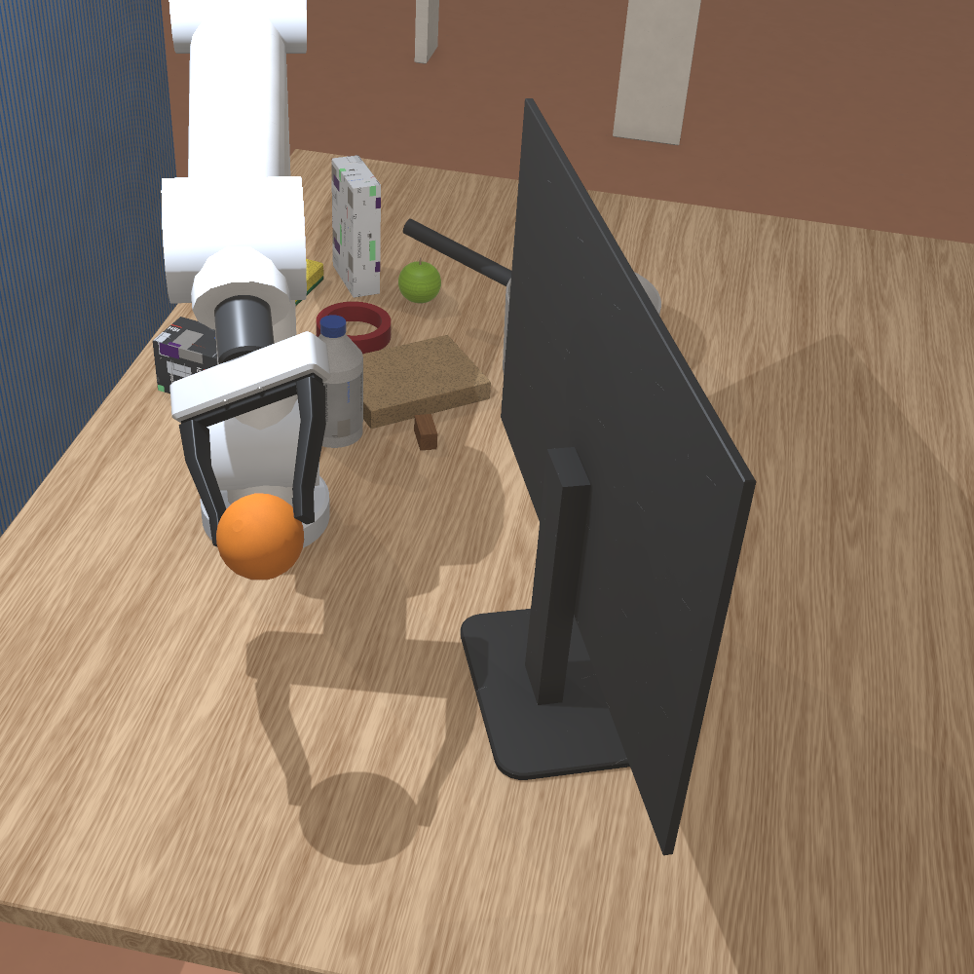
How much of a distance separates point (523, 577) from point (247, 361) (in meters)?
0.480

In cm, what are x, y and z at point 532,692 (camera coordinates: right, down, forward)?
(4.5, 20.2, 135.3)

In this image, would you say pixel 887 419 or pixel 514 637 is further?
pixel 887 419

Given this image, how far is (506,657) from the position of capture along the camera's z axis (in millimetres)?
1388

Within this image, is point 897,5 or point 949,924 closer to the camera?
point 949,924

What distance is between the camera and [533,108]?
127.8 cm

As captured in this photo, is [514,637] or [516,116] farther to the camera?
[516,116]

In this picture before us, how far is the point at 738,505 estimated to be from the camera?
2.803ft

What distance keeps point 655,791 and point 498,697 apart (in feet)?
0.980

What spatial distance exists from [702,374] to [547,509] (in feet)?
2.223

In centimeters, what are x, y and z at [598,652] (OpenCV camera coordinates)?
(9.8, 14.5, 120.4)

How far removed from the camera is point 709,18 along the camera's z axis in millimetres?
5233

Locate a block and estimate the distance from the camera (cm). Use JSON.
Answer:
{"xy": [426, 431], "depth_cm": 166.4}

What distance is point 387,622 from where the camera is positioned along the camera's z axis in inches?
56.40

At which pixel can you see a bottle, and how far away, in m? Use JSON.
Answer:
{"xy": [342, 385], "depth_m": 1.614}

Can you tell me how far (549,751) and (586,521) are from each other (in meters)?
0.237

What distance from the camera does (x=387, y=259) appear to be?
204.4 cm

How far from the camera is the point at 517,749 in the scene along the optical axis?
1293 mm

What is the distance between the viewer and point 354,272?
1.925 metres
